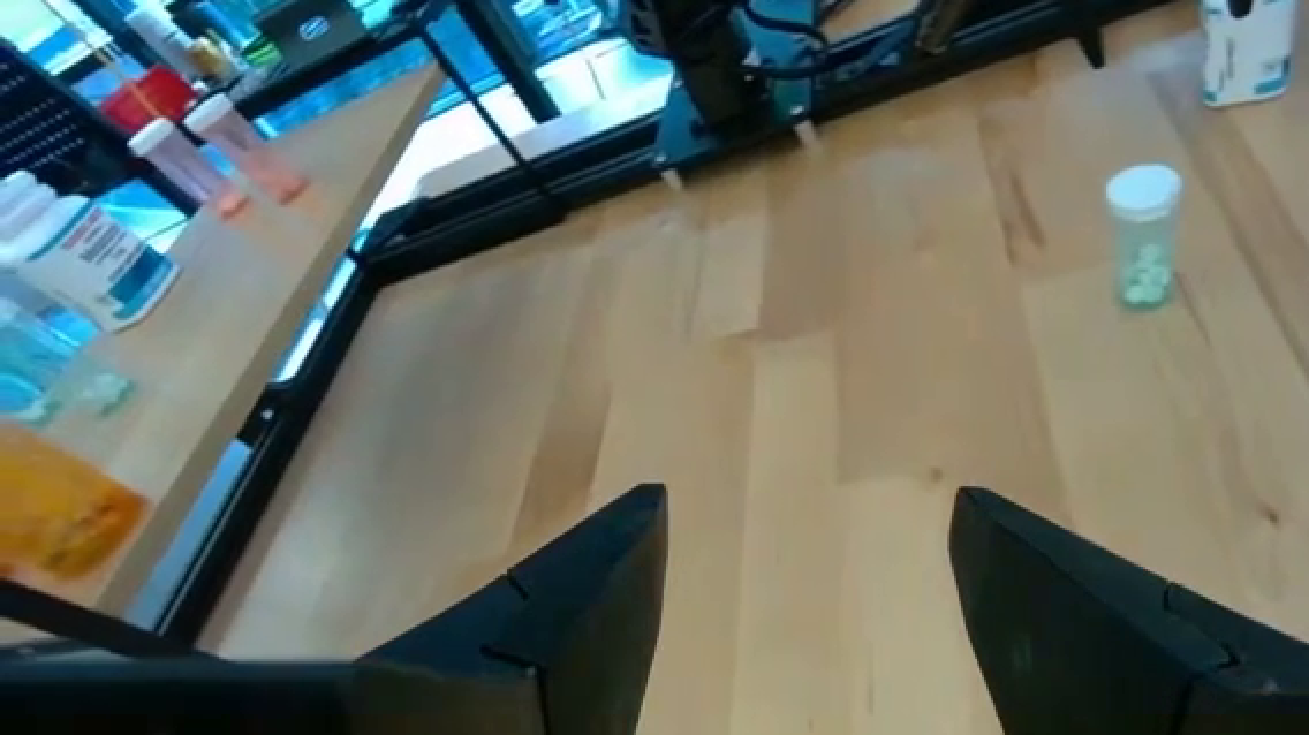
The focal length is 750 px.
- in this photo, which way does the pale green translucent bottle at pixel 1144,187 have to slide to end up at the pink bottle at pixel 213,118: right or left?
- left
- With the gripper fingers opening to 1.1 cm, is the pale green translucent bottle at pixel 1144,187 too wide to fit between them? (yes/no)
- yes
